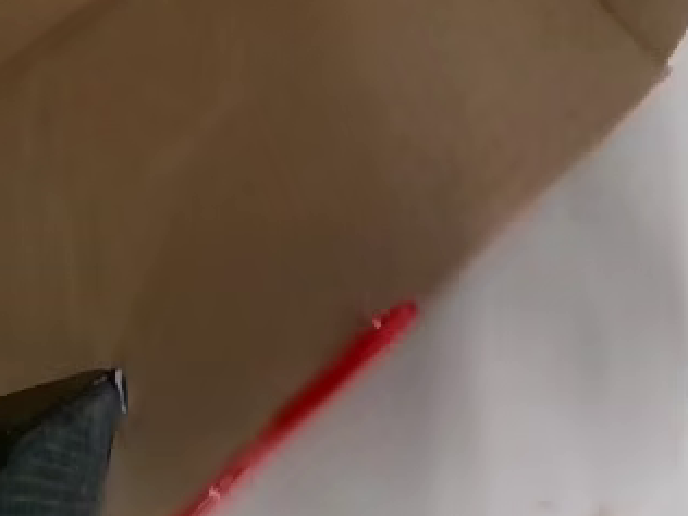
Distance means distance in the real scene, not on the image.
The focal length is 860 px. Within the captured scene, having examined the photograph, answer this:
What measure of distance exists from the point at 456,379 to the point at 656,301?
3.3 cm

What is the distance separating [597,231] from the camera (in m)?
0.12

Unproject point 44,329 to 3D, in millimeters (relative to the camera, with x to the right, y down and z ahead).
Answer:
(-37, 9, 107)

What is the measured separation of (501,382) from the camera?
0.12 metres

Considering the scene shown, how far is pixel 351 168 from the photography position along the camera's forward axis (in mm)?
117

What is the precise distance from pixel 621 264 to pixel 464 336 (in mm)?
26

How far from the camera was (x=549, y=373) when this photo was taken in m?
0.12

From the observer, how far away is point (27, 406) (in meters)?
0.08

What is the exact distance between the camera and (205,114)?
0.12 meters

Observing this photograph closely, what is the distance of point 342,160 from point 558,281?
3.6 centimetres

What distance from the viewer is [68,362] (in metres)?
0.10

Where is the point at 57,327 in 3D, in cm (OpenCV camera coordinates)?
(-3.5, 0.9, 10.7)

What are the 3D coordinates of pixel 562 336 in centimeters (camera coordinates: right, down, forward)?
(3.1, 1.1, 12.2)

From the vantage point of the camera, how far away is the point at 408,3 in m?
0.13

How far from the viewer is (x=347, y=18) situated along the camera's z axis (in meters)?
0.13

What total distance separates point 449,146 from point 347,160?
0.049 feet

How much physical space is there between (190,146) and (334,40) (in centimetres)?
2.6

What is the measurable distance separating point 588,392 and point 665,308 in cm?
1.7
